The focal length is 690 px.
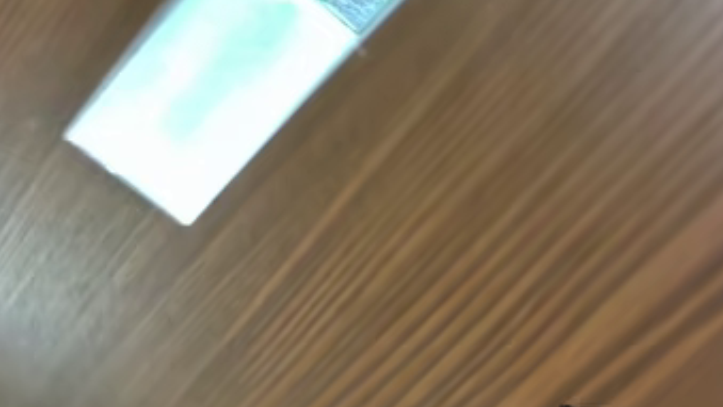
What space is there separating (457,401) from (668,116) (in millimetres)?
133

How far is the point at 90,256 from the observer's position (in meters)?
0.255

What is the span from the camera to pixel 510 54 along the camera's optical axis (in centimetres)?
24.2

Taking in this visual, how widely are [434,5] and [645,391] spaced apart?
176 mm

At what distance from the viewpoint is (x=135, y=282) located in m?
0.261

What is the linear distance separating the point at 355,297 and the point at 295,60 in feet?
0.337

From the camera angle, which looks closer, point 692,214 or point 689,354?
point 692,214

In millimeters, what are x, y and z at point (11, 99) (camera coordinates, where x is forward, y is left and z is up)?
(229, 125, 37)

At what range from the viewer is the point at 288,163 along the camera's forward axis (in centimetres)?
24.8

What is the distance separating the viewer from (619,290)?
0.280m

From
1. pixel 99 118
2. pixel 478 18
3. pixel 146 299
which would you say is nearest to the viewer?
pixel 99 118

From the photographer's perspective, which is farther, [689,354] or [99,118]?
[689,354]

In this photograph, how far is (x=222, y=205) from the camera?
9.94 inches

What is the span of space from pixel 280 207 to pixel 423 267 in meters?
0.059

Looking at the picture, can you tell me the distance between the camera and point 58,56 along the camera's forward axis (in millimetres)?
225

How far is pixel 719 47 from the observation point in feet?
0.813

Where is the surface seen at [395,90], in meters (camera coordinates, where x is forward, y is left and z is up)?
(0.242, -0.011, 0.039)

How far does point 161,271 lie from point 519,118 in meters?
0.142

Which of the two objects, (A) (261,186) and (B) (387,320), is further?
(B) (387,320)

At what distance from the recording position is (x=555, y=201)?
10.38 inches

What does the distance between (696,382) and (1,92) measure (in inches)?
11.30

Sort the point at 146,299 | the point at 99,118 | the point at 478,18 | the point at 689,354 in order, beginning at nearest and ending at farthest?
the point at 99,118 → the point at 478,18 → the point at 146,299 → the point at 689,354

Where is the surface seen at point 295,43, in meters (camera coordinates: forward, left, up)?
(0.205, 0.020, 0.048)
